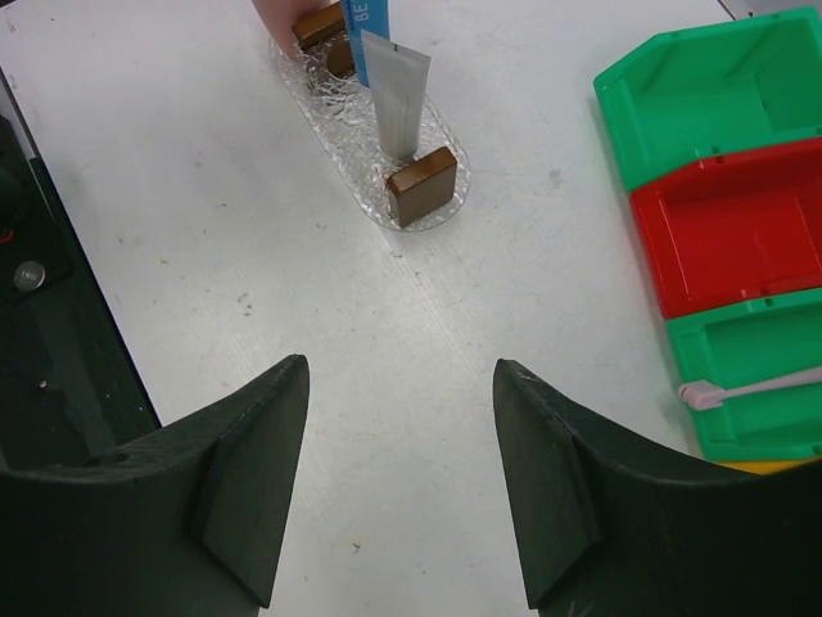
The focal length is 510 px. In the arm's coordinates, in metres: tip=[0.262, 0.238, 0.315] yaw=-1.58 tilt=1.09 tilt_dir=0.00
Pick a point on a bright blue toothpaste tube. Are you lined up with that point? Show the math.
Bright blue toothpaste tube: at (375, 25)
Spot straight below the gripper: (411, 406)
Error right in the picture ≈ -0.023 m
Error up in the picture ≈ 0.258 m
Picture right, in the arm's axes = (cos(yaw), sin(yaw)) = (cos(-1.58), sin(-1.58)) = (-0.009, -1.000)
Picture up, in the arm's axes = (-sin(yaw), cos(yaw)) = (1.000, -0.009)
Move = error right × picture right + error up × picture up = -0.023 × (-0.009, -1.000) + 0.258 × (1.000, -0.009) = (0.258, 0.021) m
Target = tip + move = (0.262, 0.238) + (0.258, 0.021) = (0.520, 0.259) m
Distance to move = √(0.258² + 0.021²) = 0.259 m
Lined up (within 0.02 m)? 0.259 ≥ 0.02, so no
